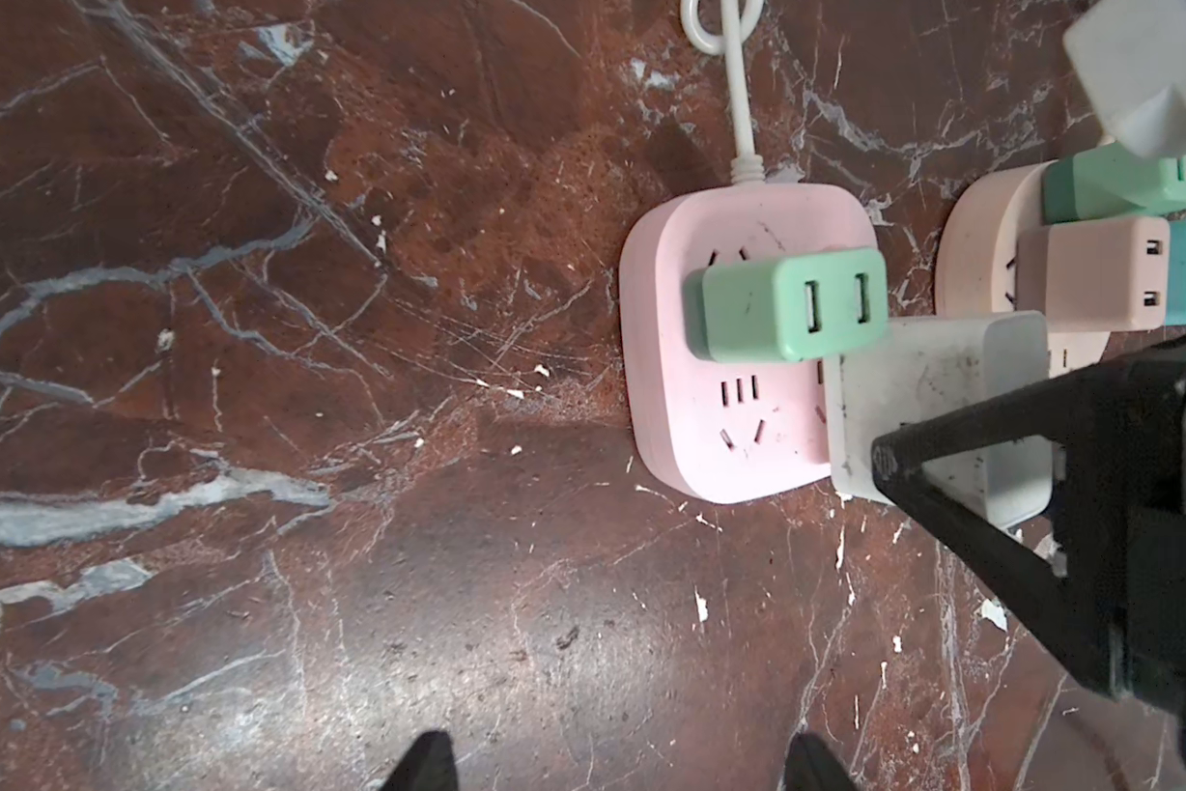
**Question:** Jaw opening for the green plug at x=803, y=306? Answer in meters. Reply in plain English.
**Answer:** The green plug at x=803, y=306 measures 0.027 m across.

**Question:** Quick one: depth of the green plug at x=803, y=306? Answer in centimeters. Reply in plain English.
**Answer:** From the viewpoint of this photo, the green plug at x=803, y=306 is 17.2 cm away.

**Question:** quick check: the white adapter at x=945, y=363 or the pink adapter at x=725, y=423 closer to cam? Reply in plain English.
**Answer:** Checking the white adapter at x=945, y=363 against the pink adapter at x=725, y=423, the one with less depth is the white adapter.

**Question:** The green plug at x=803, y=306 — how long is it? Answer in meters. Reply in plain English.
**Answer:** The overall length of the green plug at x=803, y=306 works out to 0.059 m.

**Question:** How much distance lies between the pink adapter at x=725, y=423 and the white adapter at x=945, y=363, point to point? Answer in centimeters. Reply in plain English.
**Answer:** The pink adapter at x=725, y=423 and the white adapter at x=945, y=363 sit about 6.7 cm from each other.

